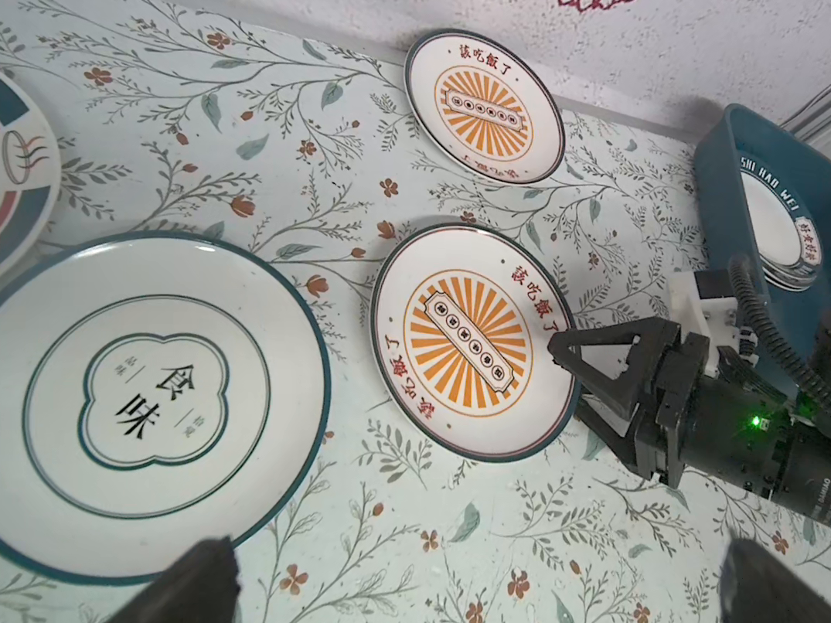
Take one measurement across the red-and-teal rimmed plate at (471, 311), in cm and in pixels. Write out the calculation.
True size ≈ 17.5 cm
Opposite edges: (462, 224), (484, 460)
Apparent size = √((484 - 462)² + (460 - 224)²) = 237 px
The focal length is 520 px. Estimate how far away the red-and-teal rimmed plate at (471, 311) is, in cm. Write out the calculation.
Distance = focal length · true size / apparent size = 520 · 17.5 / 237 = 38.4 cm
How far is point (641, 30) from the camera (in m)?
0.595
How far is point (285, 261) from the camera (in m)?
0.367
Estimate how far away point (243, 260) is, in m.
0.335
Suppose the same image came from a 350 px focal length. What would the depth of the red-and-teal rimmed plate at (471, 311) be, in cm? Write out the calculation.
Distance = focal length · true size / apparent size = 350 · 17.5 / 237 = 25.8 cm
